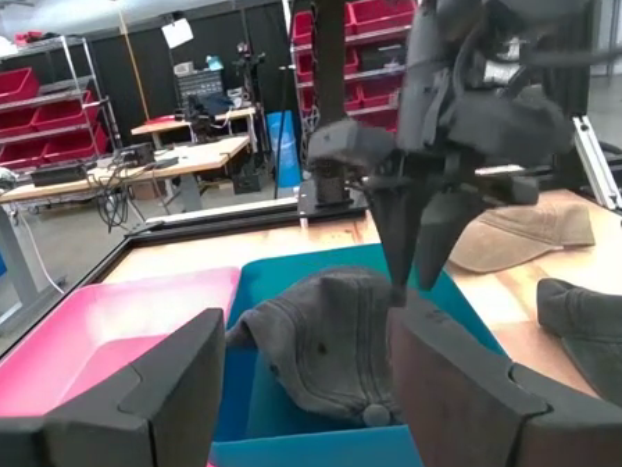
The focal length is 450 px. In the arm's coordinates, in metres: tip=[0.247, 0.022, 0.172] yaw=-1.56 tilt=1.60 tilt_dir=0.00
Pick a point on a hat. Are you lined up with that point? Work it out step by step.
Hat: at (326, 339)
Going straight down, the gripper lands: below the image
Error right in the image ≈ 0.016 m
Error up in the image ≈ 0.223 m
Image right, in the arm's axes = (cos(yaw), sin(yaw)) = (cos(-1.56), sin(-1.56)) = (0.011, -1.000)
Image up, in the arm's axes = (-sin(yaw), cos(yaw)) = (1.000, 0.011)
Move = error right * image right + error up * image up = 0.016 * (0.011, -1.000) + 0.223 * (1.000, 0.011) = (0.223, -0.014) m
New position = tip + move = (0.247, 0.022) + (0.223, -0.014) = (0.470, 0.008) m
Length of the move = sqrt(0.223^2 + (-0.014)^2) = 0.223 m
Lined up (within 0.02 m)? 0.223 >= 0.02, so no
